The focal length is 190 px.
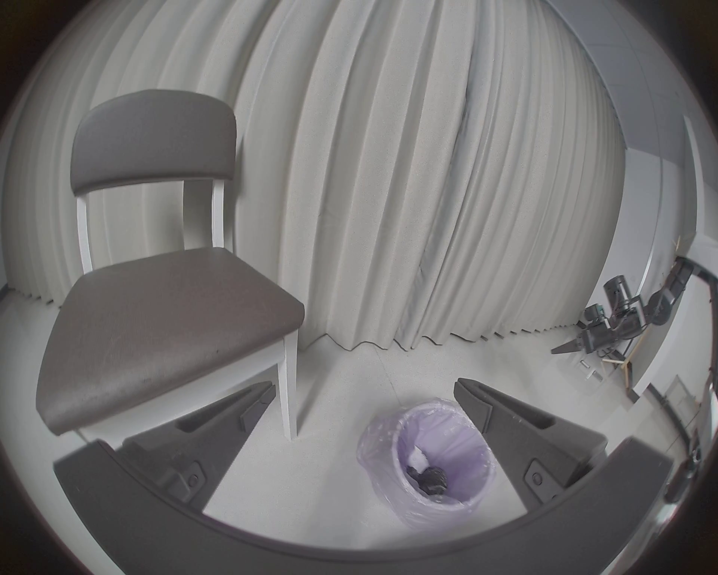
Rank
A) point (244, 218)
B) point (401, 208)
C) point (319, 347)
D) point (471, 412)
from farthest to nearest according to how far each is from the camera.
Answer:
point (319, 347) → point (401, 208) → point (244, 218) → point (471, 412)

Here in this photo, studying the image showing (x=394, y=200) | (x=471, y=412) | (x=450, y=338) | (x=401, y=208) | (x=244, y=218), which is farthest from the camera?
(x=450, y=338)

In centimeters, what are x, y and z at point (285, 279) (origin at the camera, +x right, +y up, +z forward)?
(-27.5, 3.4, 69.0)

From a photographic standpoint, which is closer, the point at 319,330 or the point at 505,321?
the point at 319,330

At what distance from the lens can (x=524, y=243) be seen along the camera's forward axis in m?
0.821

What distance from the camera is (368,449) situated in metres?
0.310

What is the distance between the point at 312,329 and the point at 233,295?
527 millimetres

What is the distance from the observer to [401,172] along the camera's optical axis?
0.560 metres

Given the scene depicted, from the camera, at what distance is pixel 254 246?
550 millimetres

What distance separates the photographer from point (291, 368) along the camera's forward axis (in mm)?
310

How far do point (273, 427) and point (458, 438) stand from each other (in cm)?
49.5

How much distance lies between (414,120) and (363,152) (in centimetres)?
20.6

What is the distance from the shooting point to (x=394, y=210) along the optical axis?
0.625 metres

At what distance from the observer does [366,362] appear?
0.787 metres

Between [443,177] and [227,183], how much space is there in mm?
653

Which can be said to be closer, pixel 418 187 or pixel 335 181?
pixel 335 181

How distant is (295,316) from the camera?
9.87 inches

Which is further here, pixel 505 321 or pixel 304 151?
pixel 505 321

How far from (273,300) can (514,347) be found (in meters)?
1.523

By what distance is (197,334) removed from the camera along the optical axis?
6.61 inches

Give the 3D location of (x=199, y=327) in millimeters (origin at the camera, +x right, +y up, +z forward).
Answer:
(-180, -44, 178)

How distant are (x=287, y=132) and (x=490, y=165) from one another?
793 mm

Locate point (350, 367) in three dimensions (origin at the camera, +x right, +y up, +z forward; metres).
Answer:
(-0.035, -0.317, 0.740)
